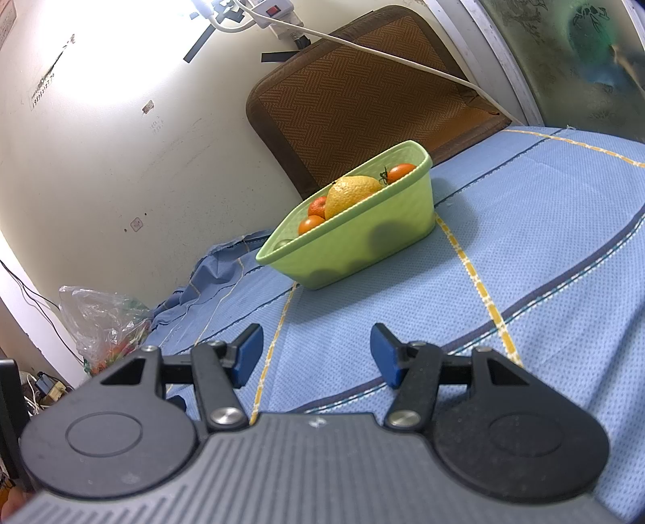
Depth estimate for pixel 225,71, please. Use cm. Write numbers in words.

forty-seven centimetres

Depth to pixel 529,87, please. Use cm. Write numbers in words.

thirty-six centimetres

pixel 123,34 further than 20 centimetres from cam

yep

